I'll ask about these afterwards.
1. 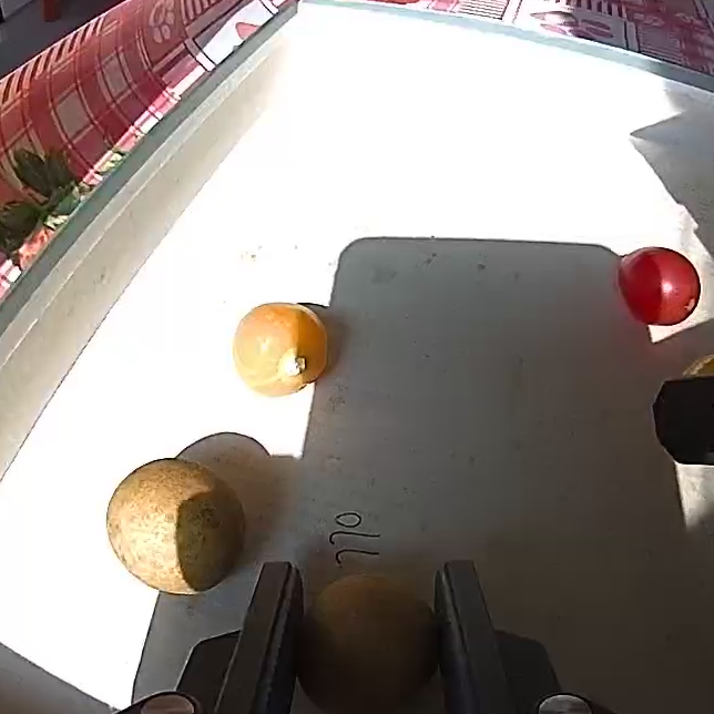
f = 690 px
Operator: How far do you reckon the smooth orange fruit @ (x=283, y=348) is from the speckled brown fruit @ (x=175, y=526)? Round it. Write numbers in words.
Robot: five centimetres
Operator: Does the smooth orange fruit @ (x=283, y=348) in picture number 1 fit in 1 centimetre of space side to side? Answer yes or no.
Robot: no
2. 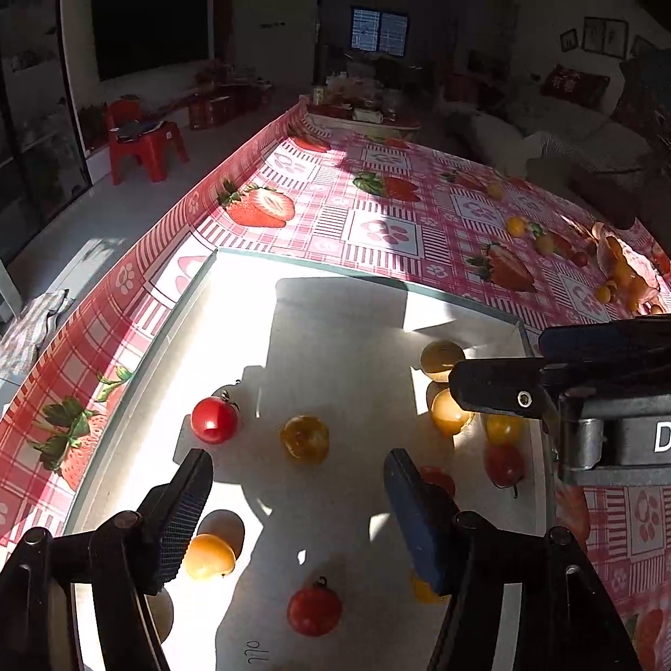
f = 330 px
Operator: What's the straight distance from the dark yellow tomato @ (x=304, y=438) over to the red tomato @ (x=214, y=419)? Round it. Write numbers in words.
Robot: four centimetres
